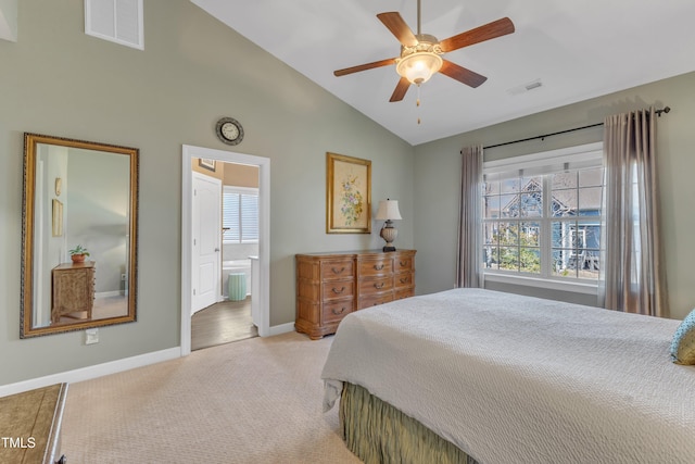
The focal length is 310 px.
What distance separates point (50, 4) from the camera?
249 centimetres

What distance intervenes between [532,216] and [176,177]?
13.6ft

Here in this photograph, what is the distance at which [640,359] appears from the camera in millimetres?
1206

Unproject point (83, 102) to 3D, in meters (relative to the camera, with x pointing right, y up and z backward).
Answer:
(-2.26, 1.10, -2.62)

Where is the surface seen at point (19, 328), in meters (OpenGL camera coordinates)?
(-2.56, -0.75, -2.40)

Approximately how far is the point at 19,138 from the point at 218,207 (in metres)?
3.21

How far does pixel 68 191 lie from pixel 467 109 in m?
4.26

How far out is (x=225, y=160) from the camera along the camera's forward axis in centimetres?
338

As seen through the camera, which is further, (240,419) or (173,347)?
(173,347)

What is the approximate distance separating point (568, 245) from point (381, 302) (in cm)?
231

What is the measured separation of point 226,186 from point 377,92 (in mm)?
3822

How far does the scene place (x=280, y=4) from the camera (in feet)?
9.59

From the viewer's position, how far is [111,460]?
1.73m

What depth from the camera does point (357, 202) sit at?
4492 mm

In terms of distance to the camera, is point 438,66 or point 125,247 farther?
point 125,247

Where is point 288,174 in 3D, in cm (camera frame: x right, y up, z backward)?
(-73, 71, -382)

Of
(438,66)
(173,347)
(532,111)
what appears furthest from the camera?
(532,111)

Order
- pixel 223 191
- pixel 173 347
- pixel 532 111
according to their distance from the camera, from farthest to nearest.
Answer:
pixel 223 191
pixel 532 111
pixel 173 347

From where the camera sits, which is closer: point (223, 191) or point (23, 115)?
point (23, 115)

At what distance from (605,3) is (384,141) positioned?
2.85 meters

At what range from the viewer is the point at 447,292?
7.89ft

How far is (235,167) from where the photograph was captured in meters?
6.39

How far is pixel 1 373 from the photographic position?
234 centimetres
